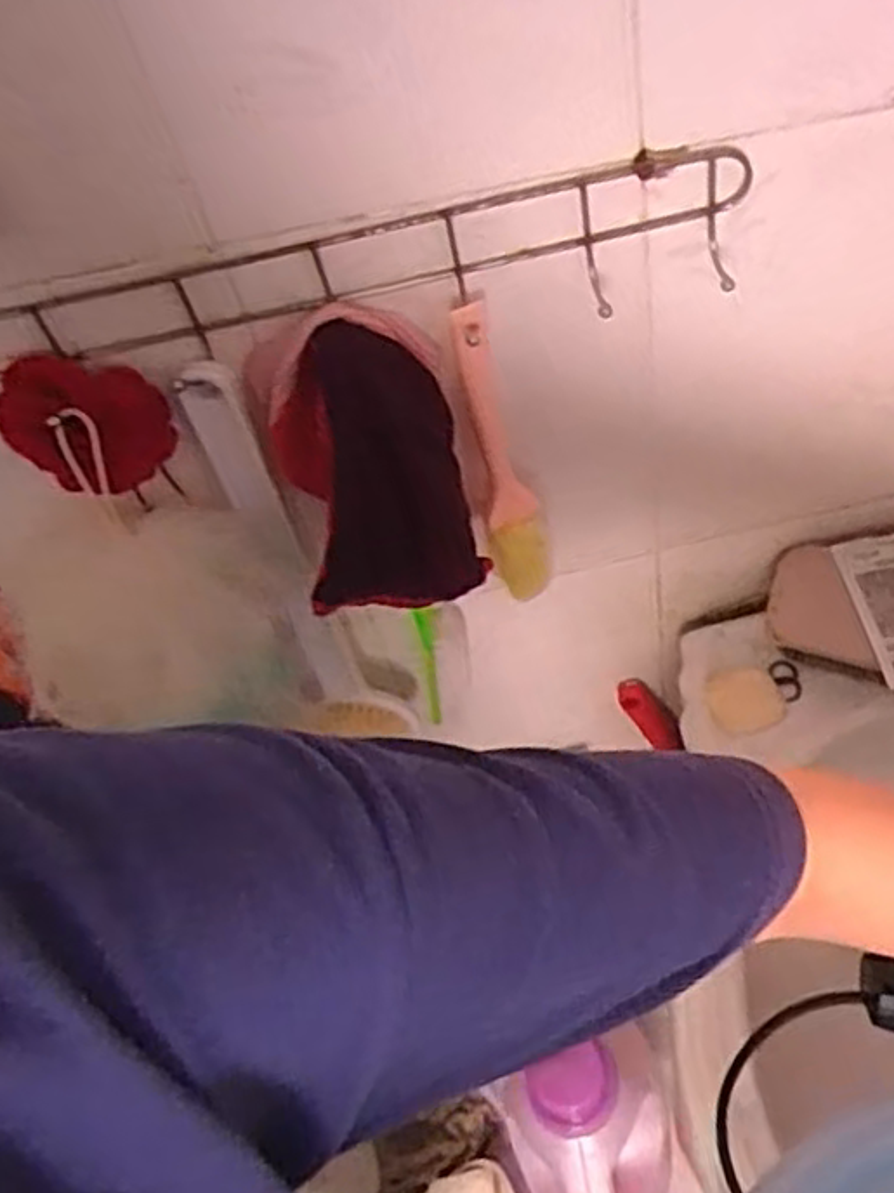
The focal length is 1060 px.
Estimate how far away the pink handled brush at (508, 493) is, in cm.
56.2
